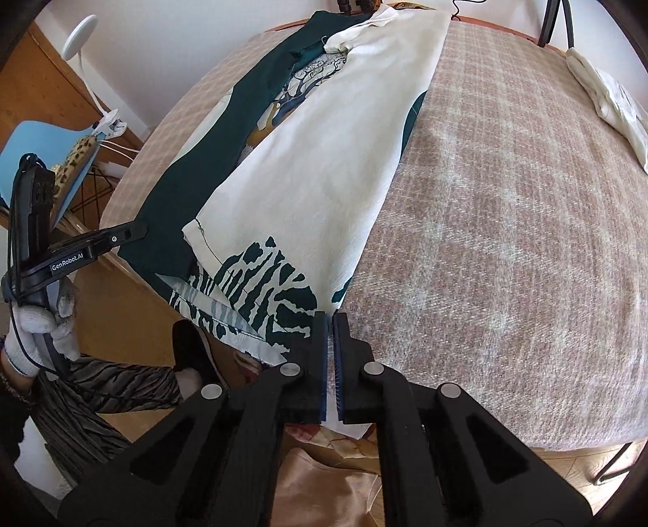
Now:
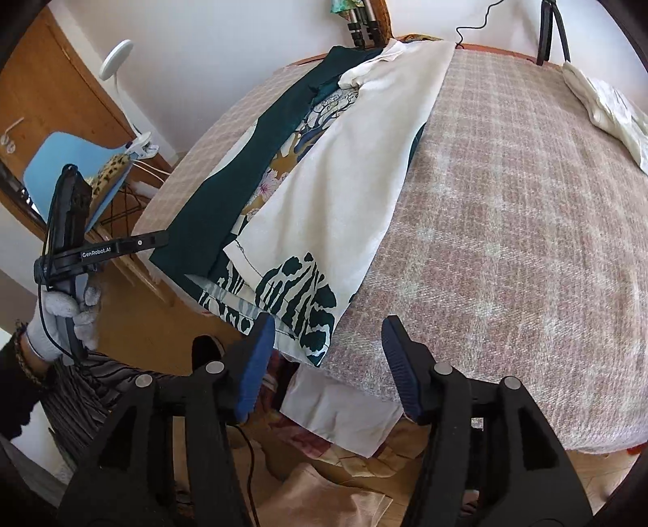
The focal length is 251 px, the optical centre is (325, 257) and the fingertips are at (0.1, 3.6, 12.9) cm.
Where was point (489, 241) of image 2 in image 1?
[504, 242]
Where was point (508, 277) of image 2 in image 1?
[522, 284]
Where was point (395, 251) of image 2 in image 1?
[400, 251]
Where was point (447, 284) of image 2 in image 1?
[459, 292]
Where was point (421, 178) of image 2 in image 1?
[426, 162]
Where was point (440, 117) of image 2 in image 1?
[442, 91]
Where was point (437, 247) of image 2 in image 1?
[448, 246]
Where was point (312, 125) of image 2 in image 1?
[293, 94]
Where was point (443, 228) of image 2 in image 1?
[454, 224]
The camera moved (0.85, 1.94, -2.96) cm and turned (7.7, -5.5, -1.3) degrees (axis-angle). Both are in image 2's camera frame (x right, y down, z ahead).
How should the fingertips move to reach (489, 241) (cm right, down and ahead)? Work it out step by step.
Same point in image 1: (504, 242)
Lens distortion: too large to triangulate
Depth ≈ 13.7 cm
Right of the camera ≈ 10.6 cm
Down from the camera ≈ -1.0 cm
From the fingertips = (right, down, depth) - fingertips = (10.6, -1.0, 13.7) - (0.1, 3.6, 12.9) = (10.5, -4.6, 0.8) cm
Would closing now pinch that exact spot? no
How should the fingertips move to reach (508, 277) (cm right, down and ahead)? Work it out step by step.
Same point in image 1: (522, 284)
Lens distortion: too large to triangulate
Depth ≈ 12.3 cm
Right of the camera ≈ 11.2 cm
Down from the camera ≈ 1.2 cm
From the fingertips = (right, down, depth) - fingertips = (11.2, 1.2, 12.3) - (0.1, 3.6, 12.9) = (11.1, -2.4, -0.6) cm
Would closing now pinch that exact spot? no
